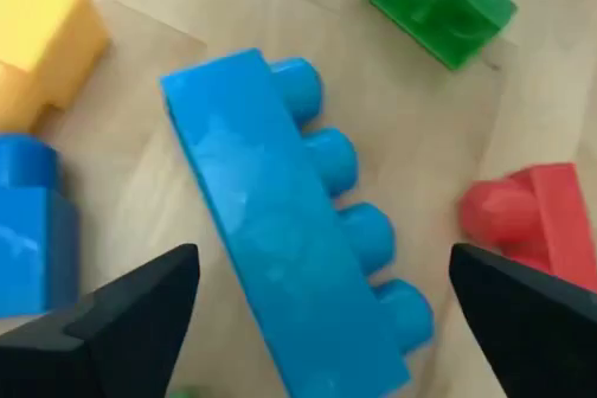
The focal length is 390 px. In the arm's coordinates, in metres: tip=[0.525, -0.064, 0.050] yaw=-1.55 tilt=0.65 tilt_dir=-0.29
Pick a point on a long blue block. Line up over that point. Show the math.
Long blue block: pixel (289, 218)
Spot straight below the gripper: (305, 269)
Offset right in the picture ~ -0.006 m
Offset up in the picture ~ 0.017 m
Picture right, in the arm's axes = (cos(yaw), sin(yaw)) = (cos(-1.55), sin(-1.55)) = (0.021, -1.000)
Picture up, in the arm's axes = (-sin(yaw), cos(yaw)) = (1.000, 0.021)
Move = offset right * picture right + offset up * picture up = -0.006 * (0.021, -1.000) + 0.017 * (1.000, 0.021) = (0.017, 0.006) m
Target = tip + move = (0.525, -0.064) + (0.017, 0.006) = (0.542, -0.058) m
Distance to move = sqrt(0.017**2 + 0.006**2) = 0.018 m
Lined up to begin with (within 0.02 m)? 0.018 < 0.02, so yes
